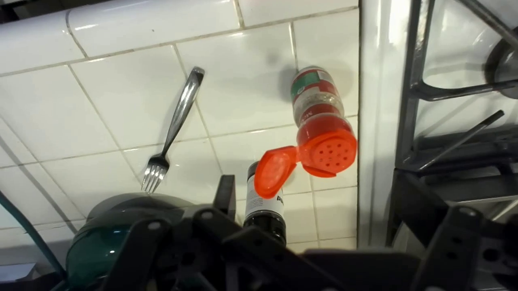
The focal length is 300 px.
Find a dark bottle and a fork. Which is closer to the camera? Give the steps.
Dark bottle: pixel (265, 209), depth ≈ 30.5 cm
Fork: pixel (157, 168), depth ≈ 36.7 cm
Comparison: 30.5 < 36.7
Answer: dark bottle
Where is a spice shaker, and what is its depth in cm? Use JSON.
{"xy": [324, 150], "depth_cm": 20.7}
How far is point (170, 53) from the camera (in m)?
0.286
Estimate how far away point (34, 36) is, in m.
0.281
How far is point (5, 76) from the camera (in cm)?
30.7
